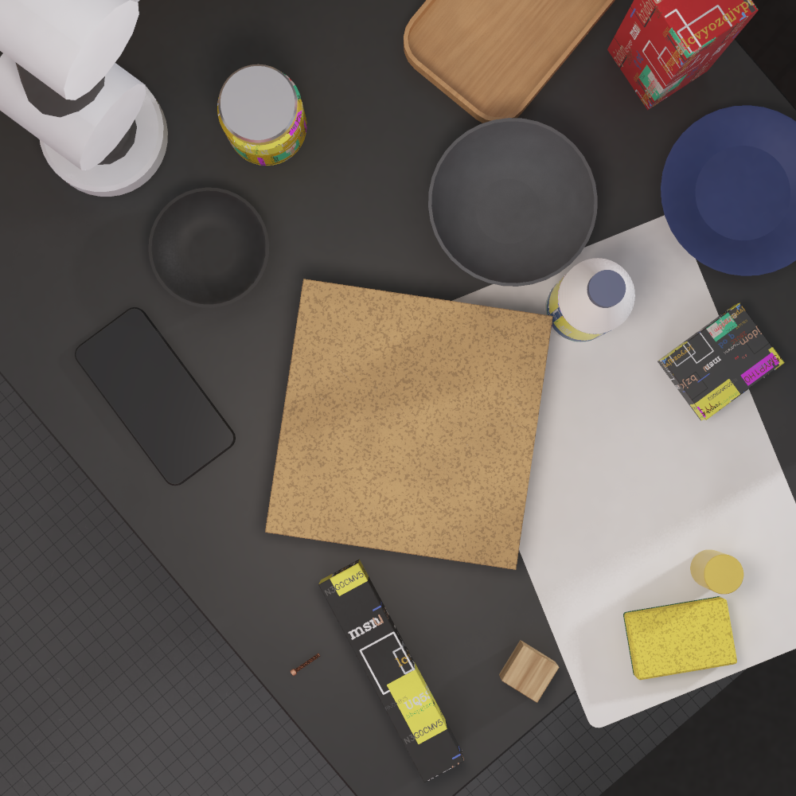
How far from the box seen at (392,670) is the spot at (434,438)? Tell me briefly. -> My estimate is 21 cm.
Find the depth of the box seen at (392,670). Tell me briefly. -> Maybe 138 cm.
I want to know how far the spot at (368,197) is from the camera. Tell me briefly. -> It's about 144 cm away.
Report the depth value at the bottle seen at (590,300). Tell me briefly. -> 126 cm or so.
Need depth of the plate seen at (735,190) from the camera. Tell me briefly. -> About 144 cm from the camera.
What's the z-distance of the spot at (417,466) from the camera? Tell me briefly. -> Estimated at 136 cm.
